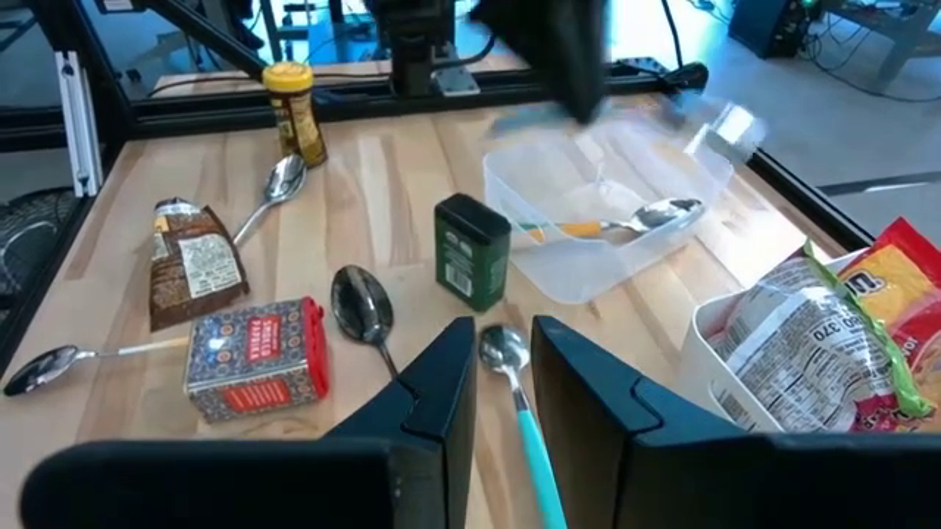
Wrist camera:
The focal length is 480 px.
Operator: Which side of the blue-handled utensil located at (505, 351), left or right in the camera view, faces away from the brown packet located at (197, 272)? Format: JSON
Robot: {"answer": "right"}
Operator: If the blue-handled utensil located at (505, 351) were pushed directly away from the brown packet located at (197, 272), would it move to the left or right in the image? Format: JSON
Robot: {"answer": "right"}
